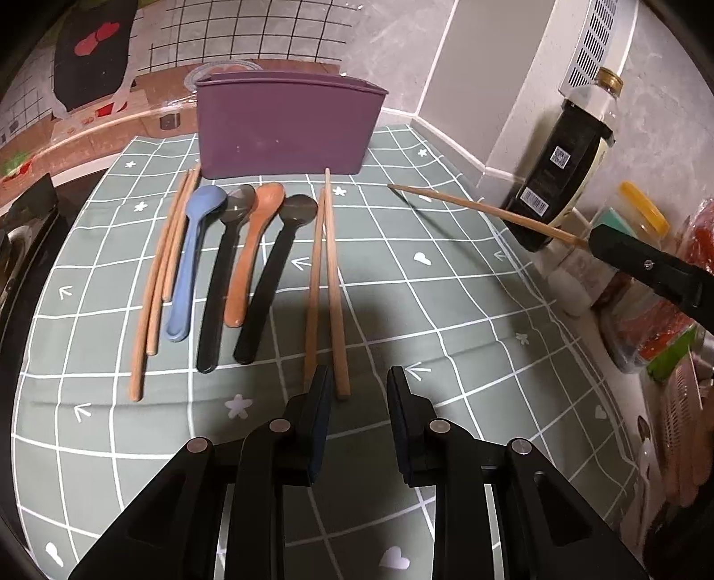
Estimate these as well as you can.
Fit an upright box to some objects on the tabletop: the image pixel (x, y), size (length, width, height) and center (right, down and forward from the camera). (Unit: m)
blue spoon: [206, 199]; [0.134, 0.030, 0.016]; [-0.115, -0.030, 0.163] m

